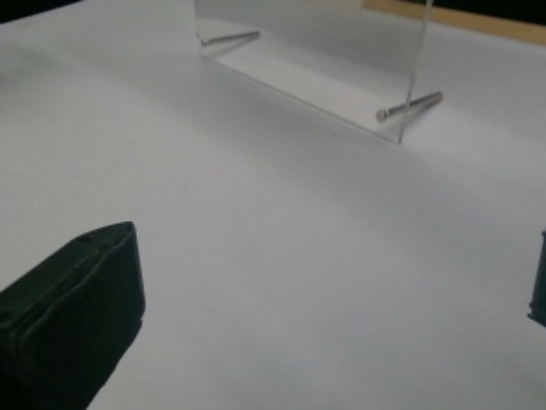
(1) Find which of the spot at pixel (336, 43) and the spot at pixel (59, 109) lies farther from the camera.
A: the spot at pixel (59, 109)
B: the spot at pixel (336, 43)
Solution: A
(2) For this image, determine the depth of the spot at pixel (0, 204).
A: 0.06m
B: 0.13m
C: 0.54m
D: 0.26m
Solution: D
(3) Depth-wise, how much farther is the spot at pixel (201, 6) than the spot at pixel (471, 213)?
A: 0.17m
B: 0.41m
C: 0.27m
D: 0.11m
Solution: A
(4) Which is closer: the spot at pixel (447, 368), the spot at pixel (539, 130)?
A: the spot at pixel (447, 368)
B: the spot at pixel (539, 130)
Solution: A
(5) Work out how far the spot at pixel (447, 368) is from the spot at pixel (0, 204).
A: 0.27m
B: 0.78m
C: 1.34m
D: 0.46m
Solution: A
(6) how far the spot at pixel (59, 109) from the spot at pixel (201, 6)
A: 0.34m
B: 0.16m
Solution: B
